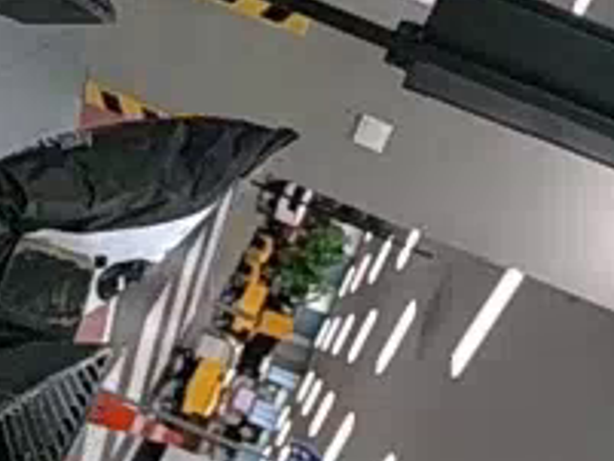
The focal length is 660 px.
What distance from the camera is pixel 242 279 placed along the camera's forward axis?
381.47 inches

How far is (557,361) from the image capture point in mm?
3814

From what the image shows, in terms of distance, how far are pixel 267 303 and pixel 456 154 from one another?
7416mm

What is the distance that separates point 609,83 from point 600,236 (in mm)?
1063

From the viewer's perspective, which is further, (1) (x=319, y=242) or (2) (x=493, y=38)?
(1) (x=319, y=242)

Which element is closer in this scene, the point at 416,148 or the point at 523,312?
the point at 416,148

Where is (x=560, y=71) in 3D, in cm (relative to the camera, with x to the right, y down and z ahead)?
(67.1, -42.0, 168.6)

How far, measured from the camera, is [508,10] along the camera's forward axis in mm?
1678

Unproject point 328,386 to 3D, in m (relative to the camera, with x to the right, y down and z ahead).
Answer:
(0.318, 2.202, 9.571)

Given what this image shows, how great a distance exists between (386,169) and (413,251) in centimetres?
519.7

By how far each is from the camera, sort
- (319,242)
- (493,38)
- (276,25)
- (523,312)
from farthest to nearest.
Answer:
(319,242) > (523,312) > (276,25) > (493,38)

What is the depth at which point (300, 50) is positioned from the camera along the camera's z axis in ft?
7.985

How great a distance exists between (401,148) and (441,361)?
379.1 cm

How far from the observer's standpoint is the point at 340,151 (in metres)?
2.637

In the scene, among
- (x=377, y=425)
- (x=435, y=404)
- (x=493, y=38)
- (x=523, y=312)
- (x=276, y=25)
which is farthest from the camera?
(x=377, y=425)

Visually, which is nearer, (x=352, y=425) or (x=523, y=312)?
(x=523, y=312)

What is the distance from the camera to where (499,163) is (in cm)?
252.7

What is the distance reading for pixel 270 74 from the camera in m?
2.509

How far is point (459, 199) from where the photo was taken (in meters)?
2.641

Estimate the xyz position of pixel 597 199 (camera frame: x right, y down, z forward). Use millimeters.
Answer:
(1130, -119, 2509)

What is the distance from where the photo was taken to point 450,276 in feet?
21.026

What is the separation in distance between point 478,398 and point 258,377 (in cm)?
577.1

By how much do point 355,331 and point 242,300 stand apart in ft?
5.584
